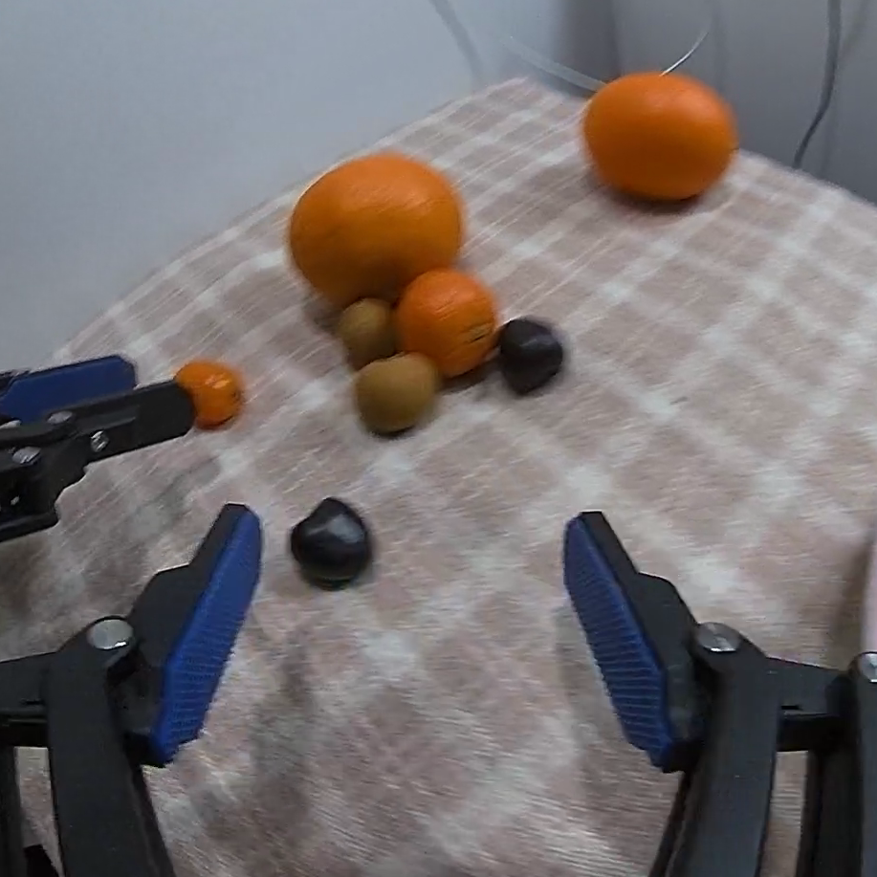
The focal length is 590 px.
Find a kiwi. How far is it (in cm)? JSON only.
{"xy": [394, 392], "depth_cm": 19.0}
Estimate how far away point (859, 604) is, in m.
0.12
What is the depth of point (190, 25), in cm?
26.6
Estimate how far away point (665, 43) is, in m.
0.44
